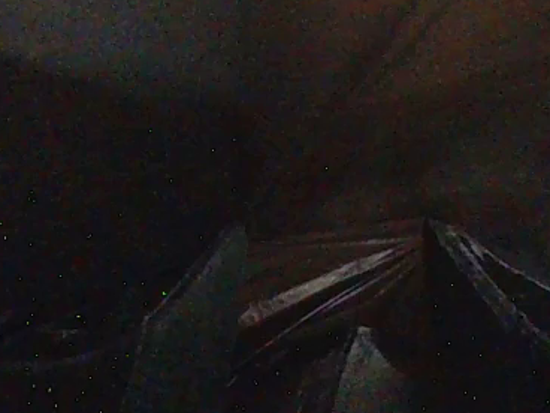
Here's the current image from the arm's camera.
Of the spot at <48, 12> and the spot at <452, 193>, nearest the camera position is the spot at <48, 12>.
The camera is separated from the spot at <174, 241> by 16 cm.
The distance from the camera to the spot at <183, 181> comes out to 15 cm.
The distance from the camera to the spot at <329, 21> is 15 cm.
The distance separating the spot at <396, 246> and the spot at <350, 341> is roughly 3 cm.
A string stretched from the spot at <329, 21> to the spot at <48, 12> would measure 7 cm.
